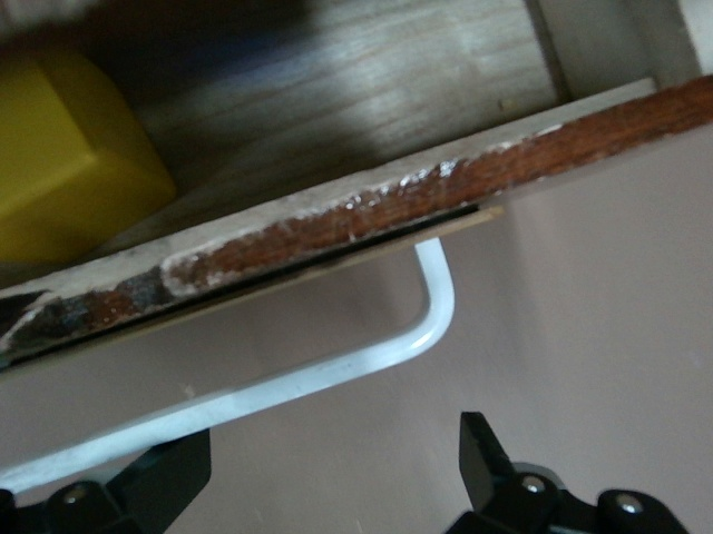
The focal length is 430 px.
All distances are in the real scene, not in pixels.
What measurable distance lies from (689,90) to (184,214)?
0.675ft

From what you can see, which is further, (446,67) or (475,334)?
(475,334)

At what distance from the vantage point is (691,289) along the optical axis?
0.28 meters

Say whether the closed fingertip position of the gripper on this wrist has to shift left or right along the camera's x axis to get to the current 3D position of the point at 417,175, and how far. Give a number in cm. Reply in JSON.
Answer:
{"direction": "right", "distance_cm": 2.5}

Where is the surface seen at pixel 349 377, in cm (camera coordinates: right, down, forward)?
(-0.3, 3.1, 12.5)

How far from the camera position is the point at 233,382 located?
26.8 cm

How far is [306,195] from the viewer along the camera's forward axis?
0.12m

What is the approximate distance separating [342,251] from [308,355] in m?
0.17

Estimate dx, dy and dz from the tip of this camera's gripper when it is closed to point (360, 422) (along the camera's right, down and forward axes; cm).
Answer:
(1.1, 3.2, 10.5)

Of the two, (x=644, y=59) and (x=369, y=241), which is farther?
(x=644, y=59)

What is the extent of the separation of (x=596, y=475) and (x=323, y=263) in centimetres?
25.2

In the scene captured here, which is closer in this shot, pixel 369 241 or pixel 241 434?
pixel 369 241

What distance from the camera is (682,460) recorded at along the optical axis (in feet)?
0.90

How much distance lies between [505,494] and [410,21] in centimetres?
22.0

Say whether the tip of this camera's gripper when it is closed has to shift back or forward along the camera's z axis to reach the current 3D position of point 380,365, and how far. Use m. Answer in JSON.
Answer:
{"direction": "back", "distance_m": 0.038}

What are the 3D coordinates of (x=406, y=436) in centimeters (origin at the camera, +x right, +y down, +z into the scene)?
(2.9, 10.3, 27.0)

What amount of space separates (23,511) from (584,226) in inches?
11.69

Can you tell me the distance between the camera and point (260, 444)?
26.7 cm

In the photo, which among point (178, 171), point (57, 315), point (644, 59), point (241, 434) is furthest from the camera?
point (241, 434)

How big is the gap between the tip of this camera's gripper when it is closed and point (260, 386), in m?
0.05

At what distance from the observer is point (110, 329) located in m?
0.12

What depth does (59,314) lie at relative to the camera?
0.11 meters

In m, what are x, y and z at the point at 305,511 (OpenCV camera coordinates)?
(-0.034, 0.149, 0.266)

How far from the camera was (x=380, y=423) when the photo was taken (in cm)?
27.0

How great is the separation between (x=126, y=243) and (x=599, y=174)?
0.937 feet

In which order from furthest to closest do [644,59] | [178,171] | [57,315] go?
1. [178,171]
2. [644,59]
3. [57,315]

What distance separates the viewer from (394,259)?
0.900 feet
